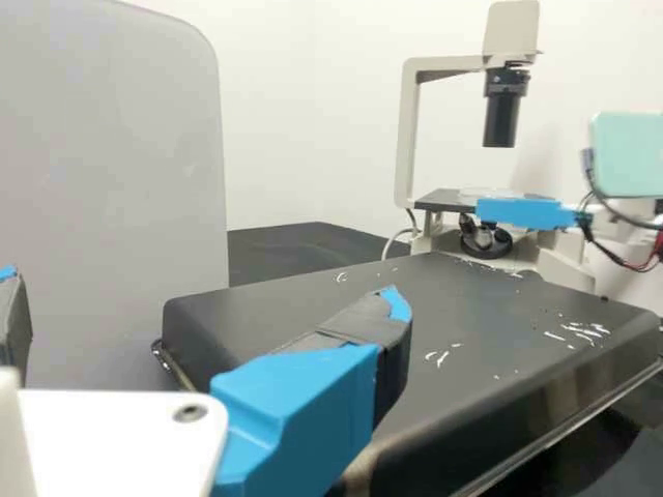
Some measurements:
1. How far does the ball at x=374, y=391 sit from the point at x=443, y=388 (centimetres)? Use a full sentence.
I can't spot any ball.
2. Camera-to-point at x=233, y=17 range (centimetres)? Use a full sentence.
In this image, the depth of the point at x=233, y=17 is roughly 96.0 centimeters.
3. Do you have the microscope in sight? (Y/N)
Y
